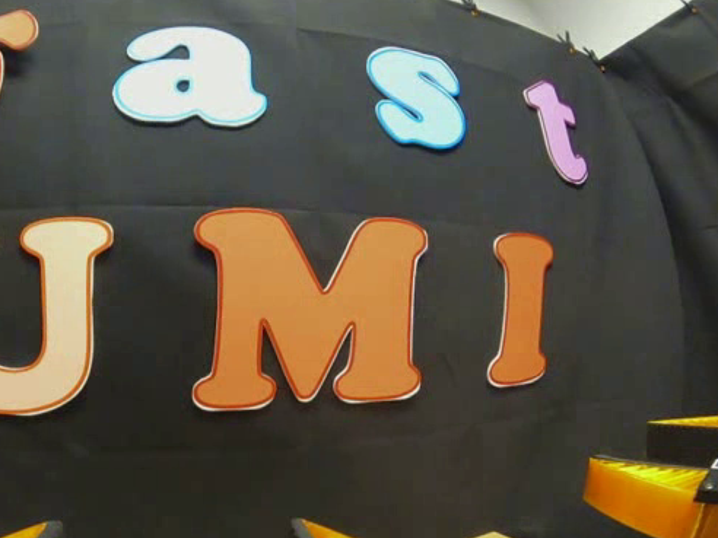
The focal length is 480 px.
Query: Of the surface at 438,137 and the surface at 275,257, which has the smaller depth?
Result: surface at 275,257
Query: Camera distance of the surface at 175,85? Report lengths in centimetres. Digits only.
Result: 54.5
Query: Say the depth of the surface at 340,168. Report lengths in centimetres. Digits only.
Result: 63.9
